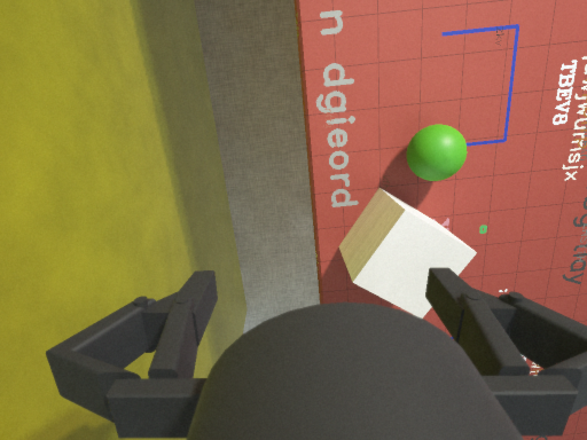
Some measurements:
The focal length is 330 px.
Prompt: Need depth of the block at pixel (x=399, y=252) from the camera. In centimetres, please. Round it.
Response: It's about 22 centimetres away.

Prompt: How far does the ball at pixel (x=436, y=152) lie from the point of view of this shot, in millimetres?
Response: Roughly 217 millimetres from the viewpoint.

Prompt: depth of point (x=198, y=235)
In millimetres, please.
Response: The camera is 593 millimetres from point (x=198, y=235).

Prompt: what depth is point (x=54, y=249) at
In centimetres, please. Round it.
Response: The camera is 24 centimetres from point (x=54, y=249).

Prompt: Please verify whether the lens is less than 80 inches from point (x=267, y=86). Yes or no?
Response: yes

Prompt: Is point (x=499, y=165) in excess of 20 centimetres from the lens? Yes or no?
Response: yes

